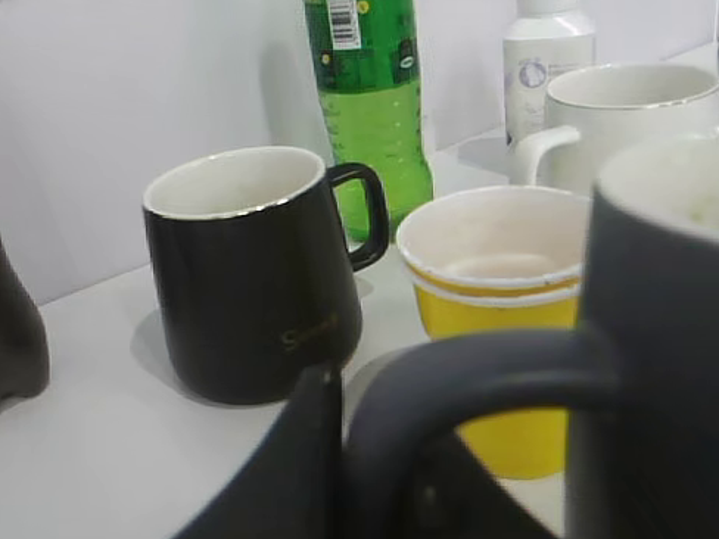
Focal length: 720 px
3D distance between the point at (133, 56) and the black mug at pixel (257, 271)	0.201 m.
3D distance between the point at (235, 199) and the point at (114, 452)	0.123 m.
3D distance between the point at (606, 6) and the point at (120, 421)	0.556 m.
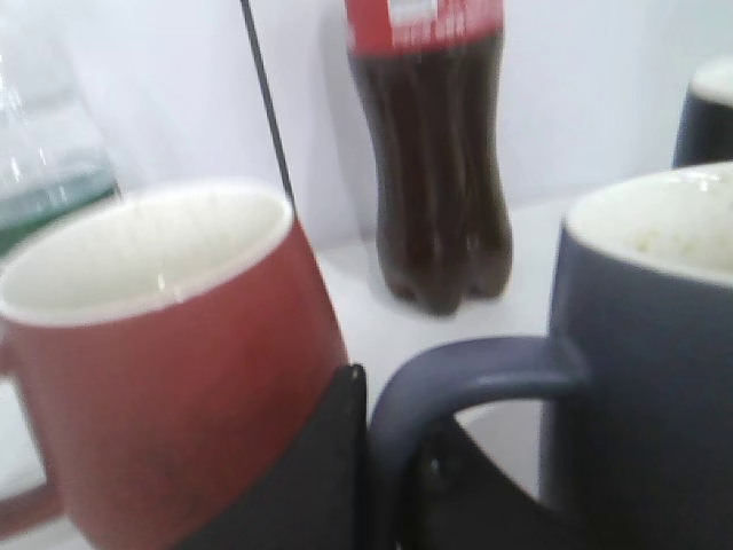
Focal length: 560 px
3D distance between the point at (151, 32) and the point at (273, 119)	0.069 m.
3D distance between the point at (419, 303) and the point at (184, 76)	0.162 m.
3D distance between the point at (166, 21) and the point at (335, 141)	0.100 m.
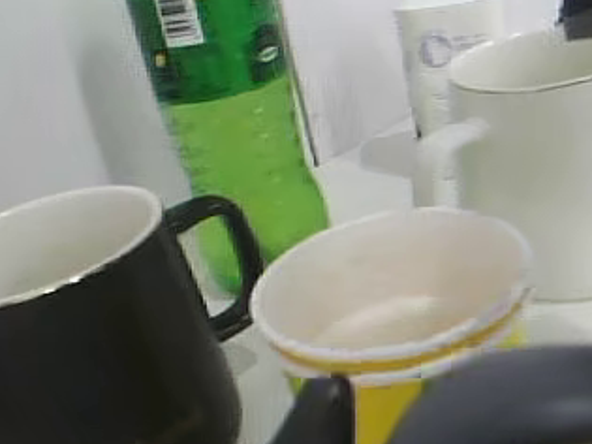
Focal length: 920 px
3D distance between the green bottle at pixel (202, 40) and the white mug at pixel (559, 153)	0.149 m.
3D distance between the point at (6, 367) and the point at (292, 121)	0.181 m.
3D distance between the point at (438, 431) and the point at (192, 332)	0.220 m.
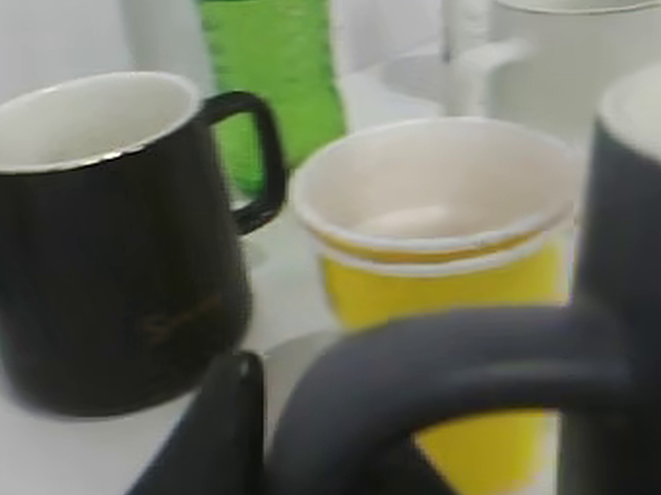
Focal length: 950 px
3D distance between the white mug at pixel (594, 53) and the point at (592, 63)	0.004 m.
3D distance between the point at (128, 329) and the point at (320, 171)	0.085 m.
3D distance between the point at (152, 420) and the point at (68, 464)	0.028 m.
